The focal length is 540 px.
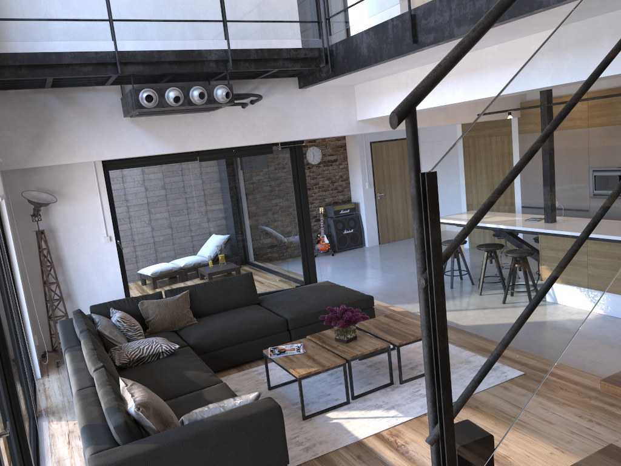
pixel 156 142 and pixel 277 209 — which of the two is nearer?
pixel 156 142

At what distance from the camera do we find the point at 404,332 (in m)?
4.46

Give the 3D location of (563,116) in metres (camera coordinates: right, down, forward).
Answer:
(0.59, -0.29, 1.26)

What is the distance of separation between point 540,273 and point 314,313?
13.6 feet

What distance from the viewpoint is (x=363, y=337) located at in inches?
175

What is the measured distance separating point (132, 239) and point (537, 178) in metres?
6.48

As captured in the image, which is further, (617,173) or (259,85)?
(259,85)

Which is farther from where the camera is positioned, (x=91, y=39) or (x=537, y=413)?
(x=91, y=39)

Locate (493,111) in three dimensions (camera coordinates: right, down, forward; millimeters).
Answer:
(392, -277, 1154)

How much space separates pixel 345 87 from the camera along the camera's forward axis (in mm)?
6920

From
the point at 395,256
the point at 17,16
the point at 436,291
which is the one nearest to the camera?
the point at 436,291

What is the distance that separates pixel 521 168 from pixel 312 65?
5.05 m

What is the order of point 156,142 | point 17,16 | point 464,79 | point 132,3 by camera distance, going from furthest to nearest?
point 156,142
point 464,79
point 132,3
point 17,16

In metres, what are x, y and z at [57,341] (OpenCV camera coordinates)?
(-2.66, 1.05, 5.64)

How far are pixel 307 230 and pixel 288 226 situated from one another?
268mm

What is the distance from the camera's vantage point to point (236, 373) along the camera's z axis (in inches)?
192

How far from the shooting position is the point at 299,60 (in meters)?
5.84

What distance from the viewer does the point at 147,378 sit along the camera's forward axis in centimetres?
403

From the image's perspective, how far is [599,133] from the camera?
1.32m

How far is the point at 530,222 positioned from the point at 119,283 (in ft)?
18.7

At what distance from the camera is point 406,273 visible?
8631 millimetres

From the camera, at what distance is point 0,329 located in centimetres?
278

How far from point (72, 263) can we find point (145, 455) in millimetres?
3925
